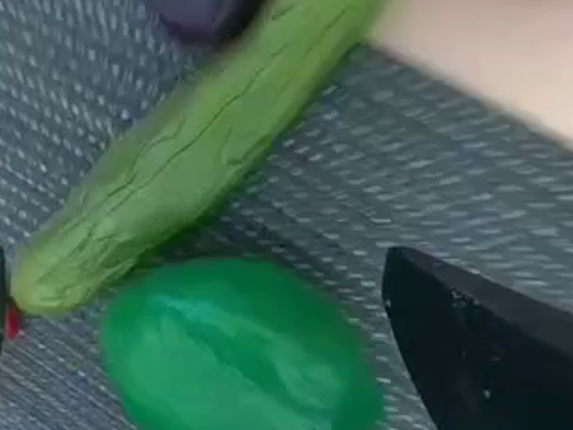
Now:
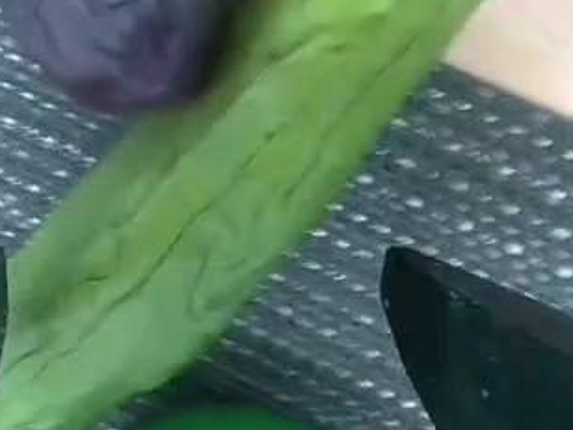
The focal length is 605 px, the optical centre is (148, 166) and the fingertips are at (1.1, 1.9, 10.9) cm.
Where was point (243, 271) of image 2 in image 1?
[250, 142]
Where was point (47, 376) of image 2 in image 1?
[128, 203]
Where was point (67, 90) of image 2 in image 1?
[167, 28]
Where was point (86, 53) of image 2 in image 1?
[182, 4]
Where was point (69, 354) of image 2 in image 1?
[144, 187]
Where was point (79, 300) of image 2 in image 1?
[154, 153]
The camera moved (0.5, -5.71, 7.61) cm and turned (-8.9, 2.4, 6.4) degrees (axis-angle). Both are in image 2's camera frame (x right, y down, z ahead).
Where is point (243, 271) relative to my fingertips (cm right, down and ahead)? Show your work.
Same point in image 1: (250, 142)
Lens distortion: small
Corrected for the turn = (250, 142) rotated by (8.9, -2.4, -6.4) degrees = (217, 37)
Disparity in y = 37 - 271 = -234 px
Pixels from centre = 37 - 166 = -129 px
Depth = (focal length × move down - pixels from centre × move ahead) / disparity = (605 × (-5.71) - (-129) × 7.61) / (-234) = (-3454.55 - (-981.69)) / (-234) = -2472.86 / (-234) = 10.6 cm
Right of the camera = (x - centre x) × depth / focal length = (243 - 148) × 10.6 / 605 = 1.7 cm
Down from the camera = (y - centre y) × depth / focal length = (271 - 166) × 10.6 / 605 = 1.8 cm
Offset = (right, down, depth) - fingertips = (1.7, 1.8, 10.6) - (1.1, 1.9, 10.9) = (0.6, -0.1, -0.3) cm
Between the fingers? yes
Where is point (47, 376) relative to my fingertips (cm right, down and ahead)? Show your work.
Same point in image 1: (128, 203)
Lens distortion: small
Corrected for the turn = (128, 203) rotated by (8.9, -2.4, -6.4) degrees = (102, 112)
Disparity in y = 112 - 376 = -264 px
Pixels from centre = 112 - 166 = -54 px
Depth = (focal length × move down - pixels from centre × move ahead) / disparity = (605 × (-5.71) - (-54) × 7.61) / (-264) = (-3454.55 - (-410.94)) / (-264) = -3043.61 / (-264) = 11.5 cm
Right of the camera = (x - centre x) × depth / focal length = (47 - 148) × 11.5 / 605 = -1.9 cm
Down from the camera = (y - centre y) × depth / focal length = (376 - 166) × 11.5 / 605 = 4.0 cm
Offset = (right, down, depth) - fingertips = (-1.9, 4.0, 11.5) - (1.1, 1.9, 10.9) = (-3.0, 2.1, 0.6) cm
Between the fingers? no
